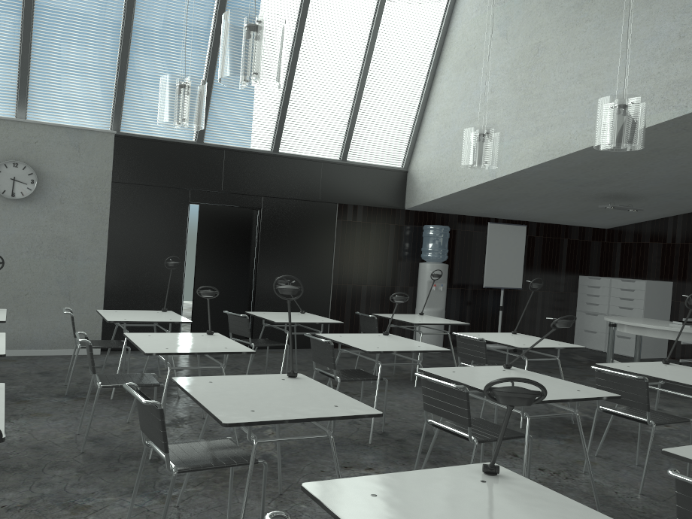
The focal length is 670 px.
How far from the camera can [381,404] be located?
19.4 ft

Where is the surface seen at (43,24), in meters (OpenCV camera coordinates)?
(-3.20, -2.49, 7.02)

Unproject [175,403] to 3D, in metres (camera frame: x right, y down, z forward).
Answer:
(-1.40, 1.19, 5.47)

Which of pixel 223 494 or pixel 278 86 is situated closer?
pixel 223 494

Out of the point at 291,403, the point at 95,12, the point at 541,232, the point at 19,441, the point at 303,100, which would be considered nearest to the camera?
the point at 291,403

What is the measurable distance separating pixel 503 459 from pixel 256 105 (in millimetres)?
5432

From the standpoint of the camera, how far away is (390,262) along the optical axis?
9440 mm

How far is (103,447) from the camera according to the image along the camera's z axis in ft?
13.8

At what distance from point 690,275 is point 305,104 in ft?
20.4

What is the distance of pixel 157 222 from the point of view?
7.96 metres

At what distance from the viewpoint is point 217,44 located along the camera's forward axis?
7.81 metres

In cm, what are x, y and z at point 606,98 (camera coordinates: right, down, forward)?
(196, -121, 506)

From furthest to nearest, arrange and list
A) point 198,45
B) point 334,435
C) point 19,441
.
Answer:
point 198,45
point 334,435
point 19,441

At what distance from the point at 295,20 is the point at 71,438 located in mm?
5694

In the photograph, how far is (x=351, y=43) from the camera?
853 cm

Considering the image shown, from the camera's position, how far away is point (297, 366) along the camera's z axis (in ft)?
24.7

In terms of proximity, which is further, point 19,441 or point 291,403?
point 19,441

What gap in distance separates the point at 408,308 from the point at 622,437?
458 cm

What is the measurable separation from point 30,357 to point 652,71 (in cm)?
679

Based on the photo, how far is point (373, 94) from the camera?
8860mm

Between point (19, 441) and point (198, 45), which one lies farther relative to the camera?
point (198, 45)

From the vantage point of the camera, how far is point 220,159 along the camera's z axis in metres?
8.27

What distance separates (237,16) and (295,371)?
431 centimetres
